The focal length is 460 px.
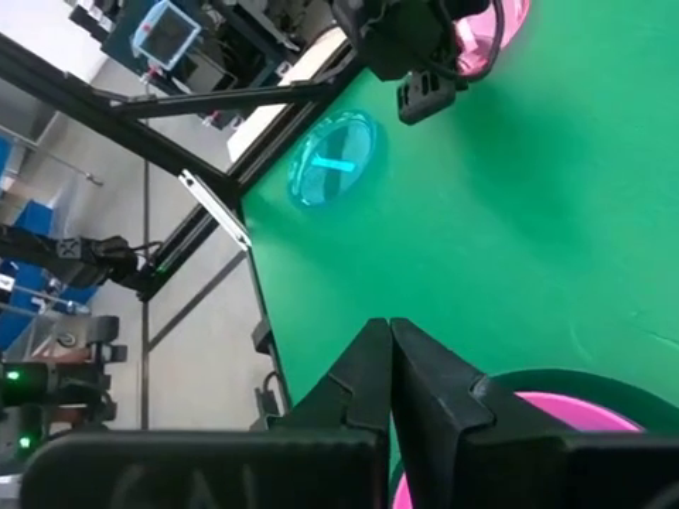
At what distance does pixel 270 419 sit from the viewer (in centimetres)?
46.0

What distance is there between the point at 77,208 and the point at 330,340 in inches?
190.13

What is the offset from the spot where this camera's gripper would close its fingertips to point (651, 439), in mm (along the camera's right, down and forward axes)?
(13, -5, -74)

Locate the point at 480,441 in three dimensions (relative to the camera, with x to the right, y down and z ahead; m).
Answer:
(0.017, 0.022, 0.055)

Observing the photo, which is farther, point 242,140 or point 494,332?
point 242,140

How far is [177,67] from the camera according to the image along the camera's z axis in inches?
101.07

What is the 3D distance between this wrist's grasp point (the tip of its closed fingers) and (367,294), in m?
0.38

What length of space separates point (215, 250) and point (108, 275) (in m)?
1.68

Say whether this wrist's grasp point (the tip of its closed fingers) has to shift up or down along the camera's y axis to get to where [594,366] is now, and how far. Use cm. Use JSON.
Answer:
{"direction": "down", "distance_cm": 5.9}

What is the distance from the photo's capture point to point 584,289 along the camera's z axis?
34.1cm

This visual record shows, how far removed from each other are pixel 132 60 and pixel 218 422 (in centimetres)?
188.3

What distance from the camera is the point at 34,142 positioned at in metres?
4.50

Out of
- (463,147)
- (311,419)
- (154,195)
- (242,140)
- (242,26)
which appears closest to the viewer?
(311,419)

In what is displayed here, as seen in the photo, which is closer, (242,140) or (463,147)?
(463,147)

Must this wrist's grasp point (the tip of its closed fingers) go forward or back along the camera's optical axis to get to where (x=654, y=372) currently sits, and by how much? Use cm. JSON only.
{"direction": "forward", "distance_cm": 18.3}

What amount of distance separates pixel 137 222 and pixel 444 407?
3.75 m

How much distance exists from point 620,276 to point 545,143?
14.4cm

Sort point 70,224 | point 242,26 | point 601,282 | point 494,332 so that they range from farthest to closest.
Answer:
point 70,224 → point 242,26 → point 494,332 → point 601,282

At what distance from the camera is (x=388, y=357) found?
84 millimetres

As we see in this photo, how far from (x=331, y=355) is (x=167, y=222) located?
288.2 centimetres

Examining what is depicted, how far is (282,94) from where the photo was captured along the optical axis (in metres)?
0.66

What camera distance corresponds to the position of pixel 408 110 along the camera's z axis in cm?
41.4

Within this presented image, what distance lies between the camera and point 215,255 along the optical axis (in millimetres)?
2428

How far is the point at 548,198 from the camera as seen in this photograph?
0.39m

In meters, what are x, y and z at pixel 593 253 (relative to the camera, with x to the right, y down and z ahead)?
(0.193, 0.000, 0.347)

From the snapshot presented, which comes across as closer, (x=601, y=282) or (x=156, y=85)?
(x=601, y=282)

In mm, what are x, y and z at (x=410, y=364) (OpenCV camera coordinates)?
(13, 19, 81)
